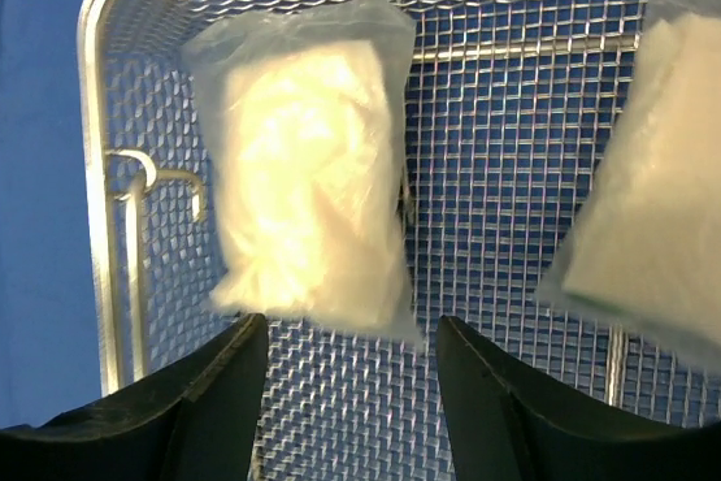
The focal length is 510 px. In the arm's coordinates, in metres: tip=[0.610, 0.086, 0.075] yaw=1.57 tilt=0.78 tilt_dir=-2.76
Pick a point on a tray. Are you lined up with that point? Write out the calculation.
Tray: at (92, 202)
Going straight down, the gripper lands at: (376, 290)
Gap right in the image ~ -0.087 m
Gap up in the image ~ 0.032 m
Image right, in the arm's axes = (cos(yaw), sin(yaw)) = (cos(1.57), sin(1.57)) = (0.001, 1.000)
Image up, in the arm's axes = (-sin(yaw), cos(yaw)) = (-1.000, 0.001)
Move = gap right * image right + gap up * image up = -0.087 * (0.001, 1.000) + 0.032 * (-1.000, 0.001) = (-0.032, -0.087) m
Goal = tip + move = (0.610, 0.086) + (-0.032, -0.087) = (0.578, -0.001) m
Length of the move = sqrt((-0.032)**2 + (-0.087)**2) = 0.093 m
Lined up (within 0.02 m)? 0.093 >= 0.02, so no
